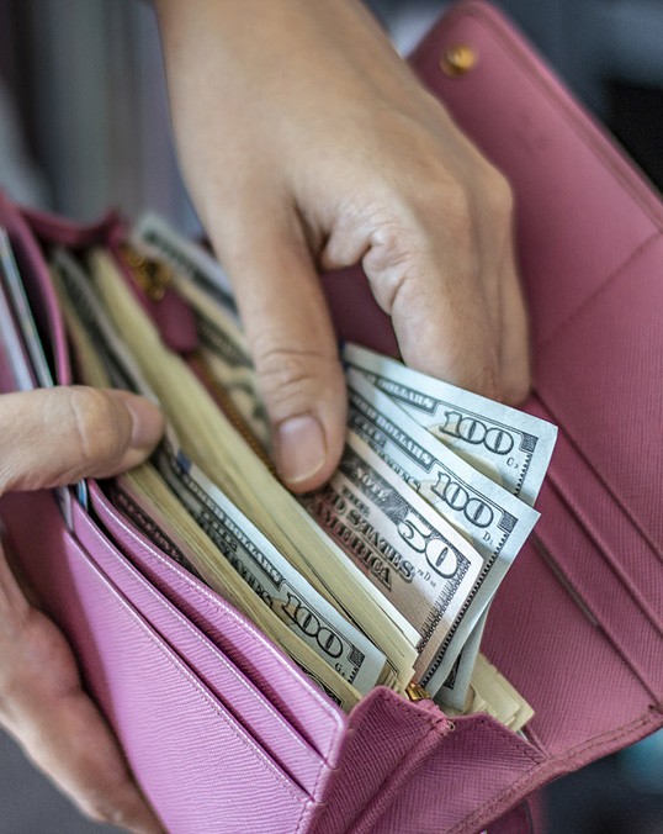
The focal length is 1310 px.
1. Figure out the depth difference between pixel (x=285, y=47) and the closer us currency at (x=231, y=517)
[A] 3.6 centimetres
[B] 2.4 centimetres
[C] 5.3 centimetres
[C] 5.3 centimetres
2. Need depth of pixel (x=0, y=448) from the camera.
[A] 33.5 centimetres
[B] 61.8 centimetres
[A] 33.5 centimetres
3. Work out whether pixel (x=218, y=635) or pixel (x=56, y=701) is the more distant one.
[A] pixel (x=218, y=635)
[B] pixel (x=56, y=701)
[B] pixel (x=56, y=701)
